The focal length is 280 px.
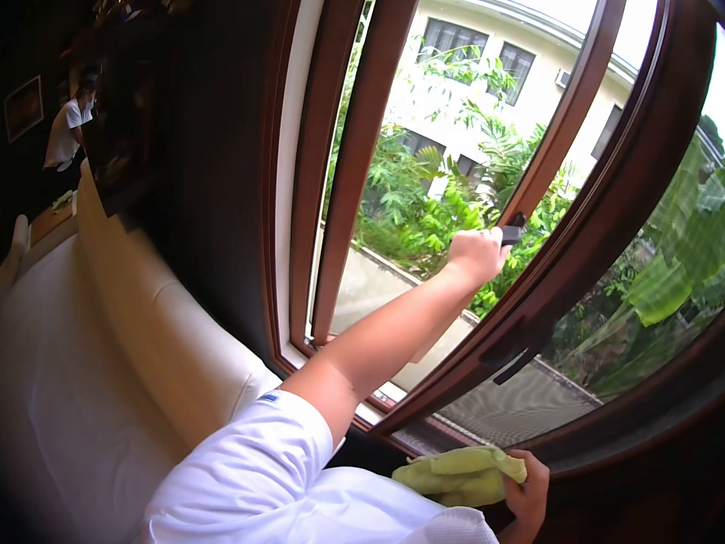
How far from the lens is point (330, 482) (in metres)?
0.217

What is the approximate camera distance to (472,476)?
0.319 metres

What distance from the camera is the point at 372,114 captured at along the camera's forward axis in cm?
35.0

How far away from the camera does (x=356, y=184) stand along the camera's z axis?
1.404 ft

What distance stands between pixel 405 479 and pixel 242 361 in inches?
15.88

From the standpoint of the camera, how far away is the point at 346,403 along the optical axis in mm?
261

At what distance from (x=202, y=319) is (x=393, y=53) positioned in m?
0.561

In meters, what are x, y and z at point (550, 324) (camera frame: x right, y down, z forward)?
(0.241, 0.070, 0.295)

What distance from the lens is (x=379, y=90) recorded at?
321 millimetres

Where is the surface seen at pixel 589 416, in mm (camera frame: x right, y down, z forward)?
(453, 301, 362)

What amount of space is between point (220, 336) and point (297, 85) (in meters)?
0.452

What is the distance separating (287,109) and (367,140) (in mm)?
126

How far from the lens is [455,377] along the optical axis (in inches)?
13.43

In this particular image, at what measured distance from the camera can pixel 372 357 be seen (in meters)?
0.284

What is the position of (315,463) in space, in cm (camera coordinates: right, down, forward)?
(-4.3, 16.8, 20.0)

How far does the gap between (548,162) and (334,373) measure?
44.0 cm

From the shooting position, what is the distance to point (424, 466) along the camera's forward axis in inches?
17.46
